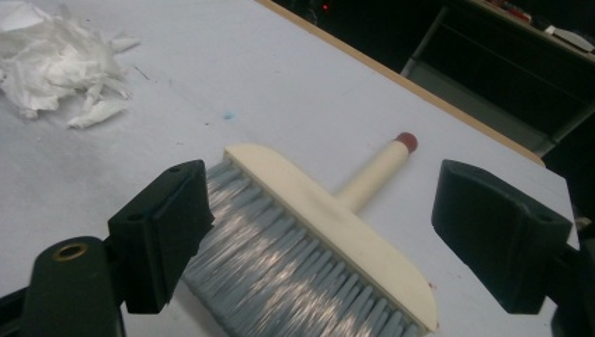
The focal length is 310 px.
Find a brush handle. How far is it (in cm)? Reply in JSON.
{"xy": [355, 193], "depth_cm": 23.7}
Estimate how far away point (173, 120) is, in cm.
23.6
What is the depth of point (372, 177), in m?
0.26
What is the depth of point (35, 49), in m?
0.24
